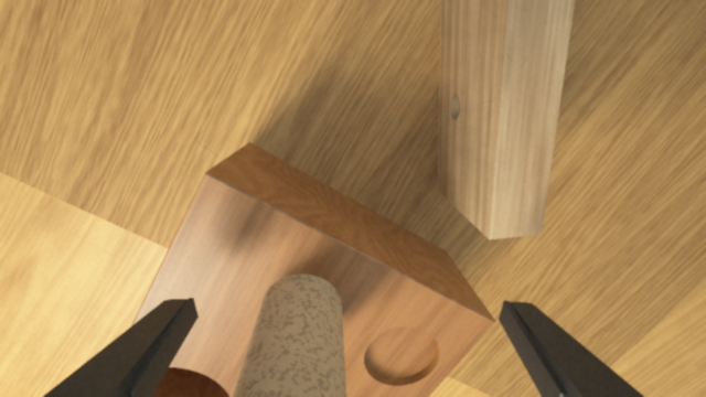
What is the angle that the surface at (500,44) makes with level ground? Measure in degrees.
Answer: About 88 degrees
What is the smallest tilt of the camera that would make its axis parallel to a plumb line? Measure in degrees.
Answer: About 20 degrees
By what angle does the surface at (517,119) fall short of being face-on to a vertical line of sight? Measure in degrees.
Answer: About 0 degrees
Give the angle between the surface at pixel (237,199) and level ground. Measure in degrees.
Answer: About 0 degrees
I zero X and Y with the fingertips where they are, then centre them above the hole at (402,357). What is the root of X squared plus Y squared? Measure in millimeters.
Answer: About 50 mm
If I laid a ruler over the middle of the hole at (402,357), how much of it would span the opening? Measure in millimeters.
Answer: About 33 mm
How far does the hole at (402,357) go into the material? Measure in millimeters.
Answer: About 4 mm
